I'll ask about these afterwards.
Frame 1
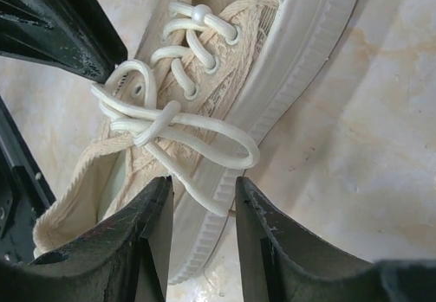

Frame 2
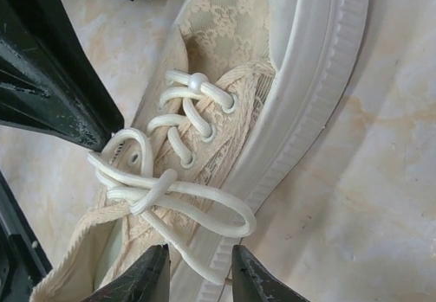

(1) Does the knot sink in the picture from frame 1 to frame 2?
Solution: Yes
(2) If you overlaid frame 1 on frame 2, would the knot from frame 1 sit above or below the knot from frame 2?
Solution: Above
